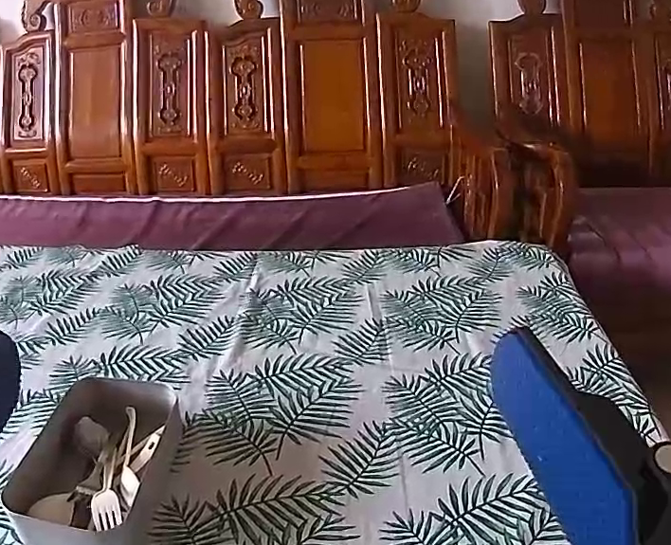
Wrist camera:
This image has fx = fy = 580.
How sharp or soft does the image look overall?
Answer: The image looks somewhat soft, with fine details slightly smeared.
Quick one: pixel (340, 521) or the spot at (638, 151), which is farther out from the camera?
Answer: spot at (638, 151)
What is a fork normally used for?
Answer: Picking up and eating food
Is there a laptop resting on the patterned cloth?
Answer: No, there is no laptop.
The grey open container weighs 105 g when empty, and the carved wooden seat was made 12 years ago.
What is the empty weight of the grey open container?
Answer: 105 g
